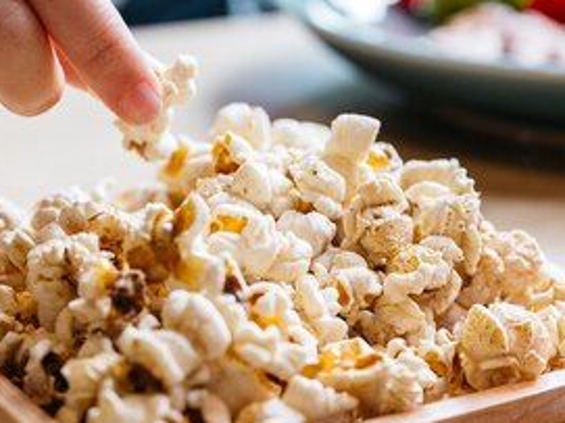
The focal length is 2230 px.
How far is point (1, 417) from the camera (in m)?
0.48
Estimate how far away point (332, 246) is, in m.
0.52
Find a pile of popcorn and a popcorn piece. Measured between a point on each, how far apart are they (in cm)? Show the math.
Pile of popcorn: pixel (257, 290), depth ≈ 48.3 cm
Popcorn piece: pixel (169, 101), depth ≈ 54.3 cm
Offset across the image ≈ 5.2 cm
Depth offset = 54.3 − 48.3 = 6.0 cm
Total distance = √(offset across the image² + depth offset²) = √(5.2² + 6.0²) = 7.9 cm
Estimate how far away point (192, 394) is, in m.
0.46
